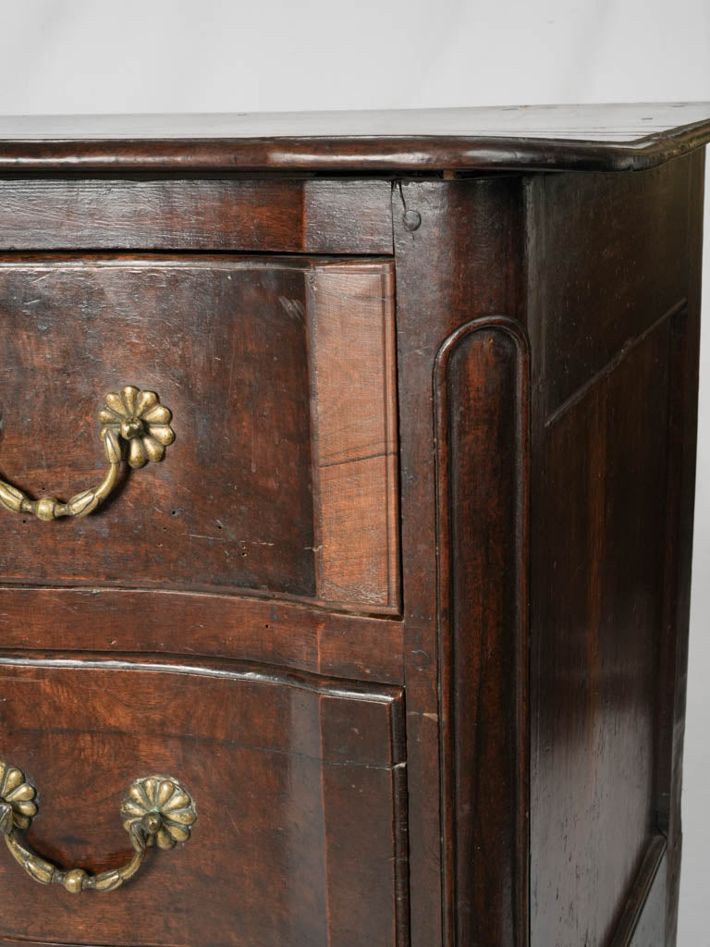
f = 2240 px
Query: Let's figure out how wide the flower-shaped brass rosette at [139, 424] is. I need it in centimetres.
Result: About 4.4 cm.
